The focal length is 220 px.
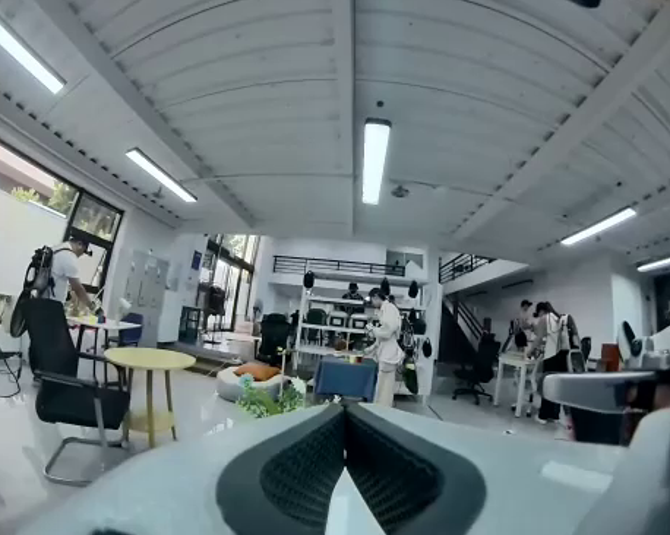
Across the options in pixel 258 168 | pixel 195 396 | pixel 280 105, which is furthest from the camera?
pixel 258 168

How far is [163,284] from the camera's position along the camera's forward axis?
3615 mm

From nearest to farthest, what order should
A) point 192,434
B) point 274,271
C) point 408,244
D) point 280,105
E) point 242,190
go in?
point 192,434 → point 280,105 → point 242,190 → point 408,244 → point 274,271

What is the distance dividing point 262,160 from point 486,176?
266.0 centimetres

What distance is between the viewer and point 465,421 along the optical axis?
6.545 ft

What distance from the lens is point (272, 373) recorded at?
266.1cm

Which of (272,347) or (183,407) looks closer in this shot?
(183,407)

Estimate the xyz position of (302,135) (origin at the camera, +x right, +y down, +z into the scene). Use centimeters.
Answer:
(-34.0, -136.4, 211.5)

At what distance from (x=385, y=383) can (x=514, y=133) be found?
277.7cm

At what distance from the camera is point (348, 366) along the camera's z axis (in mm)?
2177

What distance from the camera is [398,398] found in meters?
2.922

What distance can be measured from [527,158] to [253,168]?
125.02 inches

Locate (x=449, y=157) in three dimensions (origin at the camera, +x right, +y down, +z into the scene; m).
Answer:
(1.207, -1.211, 2.101)

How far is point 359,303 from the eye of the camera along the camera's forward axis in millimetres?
3178

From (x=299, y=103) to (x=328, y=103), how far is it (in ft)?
0.841

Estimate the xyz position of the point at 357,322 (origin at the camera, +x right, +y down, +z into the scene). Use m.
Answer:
(0.343, 0.831, 3.252)

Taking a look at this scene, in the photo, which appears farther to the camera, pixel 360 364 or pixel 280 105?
pixel 360 364

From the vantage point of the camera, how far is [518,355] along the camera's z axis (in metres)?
2.488

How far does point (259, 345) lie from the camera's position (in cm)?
338.9

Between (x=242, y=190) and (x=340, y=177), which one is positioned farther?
(x=242, y=190)

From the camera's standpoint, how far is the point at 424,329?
3.113 meters

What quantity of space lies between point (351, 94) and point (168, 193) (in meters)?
3.501

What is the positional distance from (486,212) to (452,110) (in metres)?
1.717
